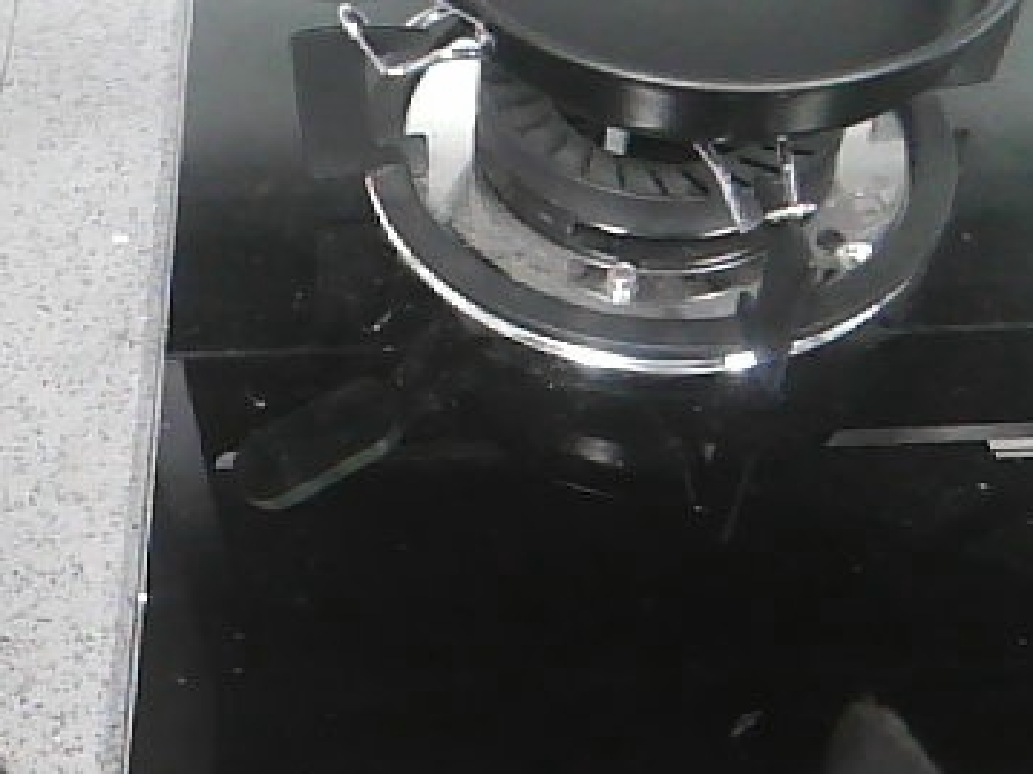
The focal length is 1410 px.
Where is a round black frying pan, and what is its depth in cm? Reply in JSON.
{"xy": [666, 21], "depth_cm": 37.0}
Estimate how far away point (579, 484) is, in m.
0.375
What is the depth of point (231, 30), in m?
0.478
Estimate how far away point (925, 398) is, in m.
0.391
